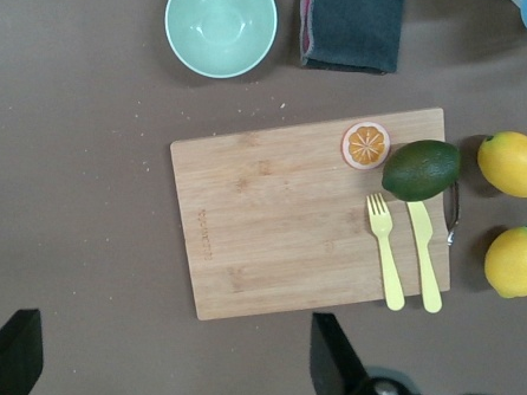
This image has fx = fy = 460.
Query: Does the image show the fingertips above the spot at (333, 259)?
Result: No.
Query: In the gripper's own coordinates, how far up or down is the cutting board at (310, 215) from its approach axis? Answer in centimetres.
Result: It's 6.0 centimetres down in the gripper's frame.
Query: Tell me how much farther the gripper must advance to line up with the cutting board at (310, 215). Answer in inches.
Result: Roughly 15.6 inches.
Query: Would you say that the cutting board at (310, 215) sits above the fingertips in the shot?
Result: Yes.
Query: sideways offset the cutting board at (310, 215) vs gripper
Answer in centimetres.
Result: Looks like 13.7 centimetres to the right.
